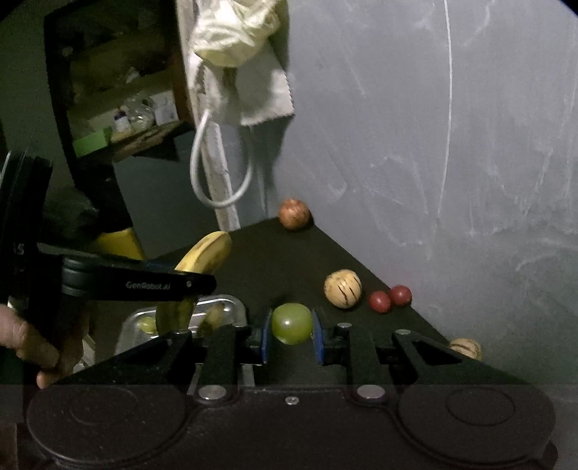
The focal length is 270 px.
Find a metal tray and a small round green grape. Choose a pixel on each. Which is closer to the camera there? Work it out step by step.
Metal tray: pixel (131, 337), depth ≈ 35.8 cm
Small round green grape: pixel (292, 320), depth ≈ 13.7 cm
Depths: 13.7 < 35.8
Closer: small round green grape
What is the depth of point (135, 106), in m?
1.51
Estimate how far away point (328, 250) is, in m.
0.51
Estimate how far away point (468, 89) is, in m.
0.18
